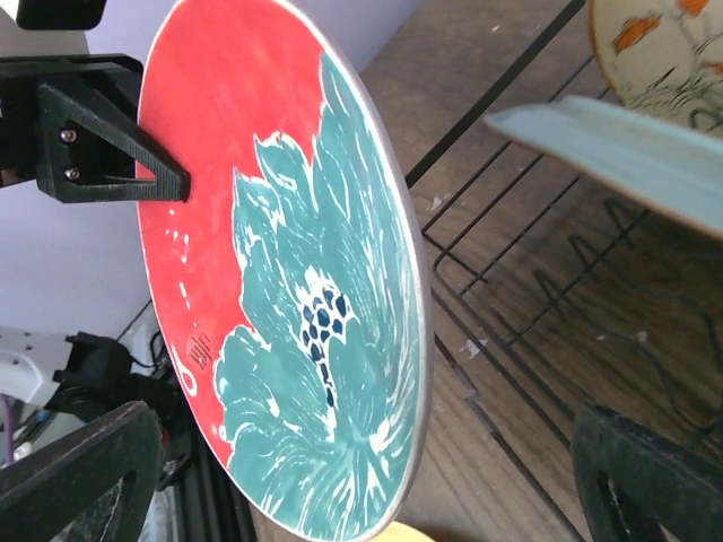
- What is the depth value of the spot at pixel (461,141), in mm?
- 460 mm
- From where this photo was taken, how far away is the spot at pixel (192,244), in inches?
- 9.3 in
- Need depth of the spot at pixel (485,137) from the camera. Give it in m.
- 0.440 m
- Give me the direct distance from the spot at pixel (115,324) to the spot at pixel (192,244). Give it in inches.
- 27.6 in
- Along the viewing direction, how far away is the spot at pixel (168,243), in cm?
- 24.5 cm
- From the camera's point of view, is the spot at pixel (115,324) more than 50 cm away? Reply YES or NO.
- YES
